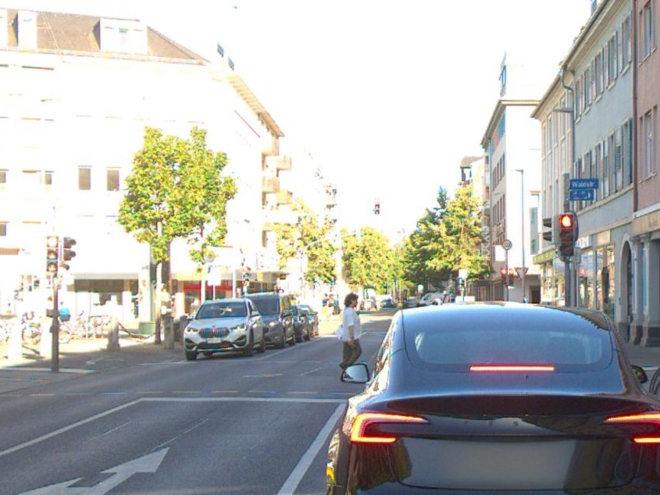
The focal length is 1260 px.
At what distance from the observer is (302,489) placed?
33.3ft

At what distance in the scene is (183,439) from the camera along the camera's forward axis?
1389cm

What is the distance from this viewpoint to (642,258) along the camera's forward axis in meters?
38.3

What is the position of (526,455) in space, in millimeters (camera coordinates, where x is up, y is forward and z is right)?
(-902, 5663, 895)

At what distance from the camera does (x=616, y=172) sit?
4253 centimetres

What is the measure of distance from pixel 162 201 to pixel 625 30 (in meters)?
16.8

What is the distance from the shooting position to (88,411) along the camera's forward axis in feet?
59.3

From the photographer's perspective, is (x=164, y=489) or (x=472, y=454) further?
(x=164, y=489)

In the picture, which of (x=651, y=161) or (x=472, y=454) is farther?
(x=651, y=161)

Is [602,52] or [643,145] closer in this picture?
[643,145]

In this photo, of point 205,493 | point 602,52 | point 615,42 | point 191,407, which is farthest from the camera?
point 602,52

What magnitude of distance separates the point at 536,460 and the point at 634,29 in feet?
118

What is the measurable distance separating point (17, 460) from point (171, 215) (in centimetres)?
4189

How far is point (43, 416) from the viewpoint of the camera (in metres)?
17.6

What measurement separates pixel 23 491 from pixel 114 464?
4.91 feet

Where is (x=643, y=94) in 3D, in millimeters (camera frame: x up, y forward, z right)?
(4467, 38024, 9571)

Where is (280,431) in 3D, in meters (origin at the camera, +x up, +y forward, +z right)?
(-2.01, 14.58, -0.56)

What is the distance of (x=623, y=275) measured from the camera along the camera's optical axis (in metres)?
42.3

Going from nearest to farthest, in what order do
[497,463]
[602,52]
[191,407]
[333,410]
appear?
[497,463], [333,410], [191,407], [602,52]

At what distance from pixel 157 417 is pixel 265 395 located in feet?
10.2

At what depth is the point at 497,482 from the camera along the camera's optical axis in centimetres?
562

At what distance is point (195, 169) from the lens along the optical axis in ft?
149

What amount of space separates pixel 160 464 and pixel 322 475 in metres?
1.72
